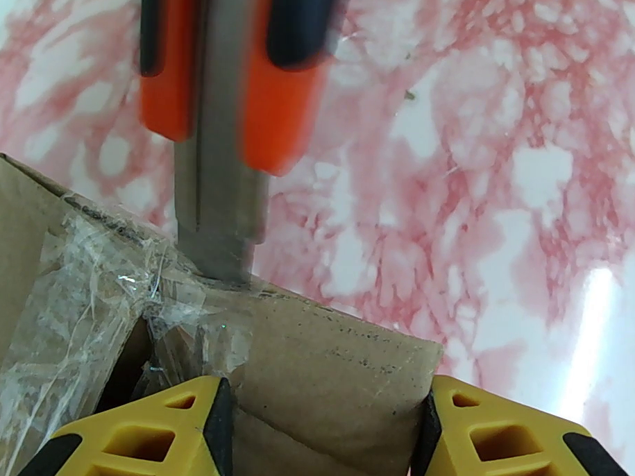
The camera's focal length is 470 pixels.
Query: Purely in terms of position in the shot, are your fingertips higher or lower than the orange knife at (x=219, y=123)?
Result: lower
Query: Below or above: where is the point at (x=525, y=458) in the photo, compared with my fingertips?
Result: below
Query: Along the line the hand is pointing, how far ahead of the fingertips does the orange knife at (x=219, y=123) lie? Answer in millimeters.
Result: 10 mm
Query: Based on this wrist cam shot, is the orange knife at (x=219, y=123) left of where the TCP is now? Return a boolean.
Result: true
